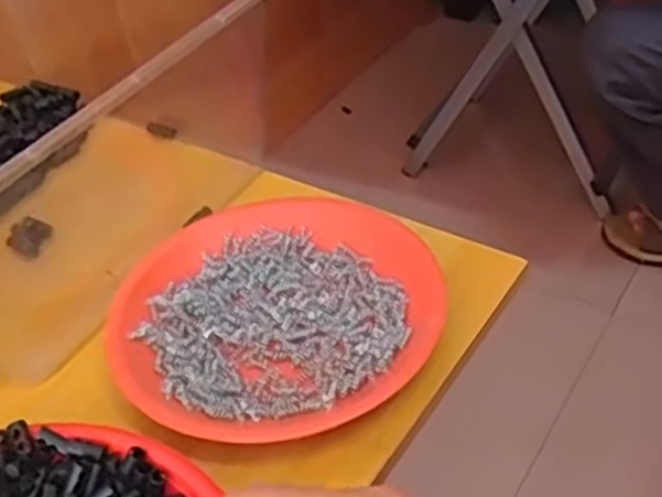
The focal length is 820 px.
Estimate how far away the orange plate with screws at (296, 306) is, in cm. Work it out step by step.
Endpoints: (105, 325), (445, 325)
True size ~ 20.6 cm
Apparent size = 445 - 105 = 340 px
Depth = focal length * true size / apparent size = 820 * 20.6 / 340 = 49.7 cm
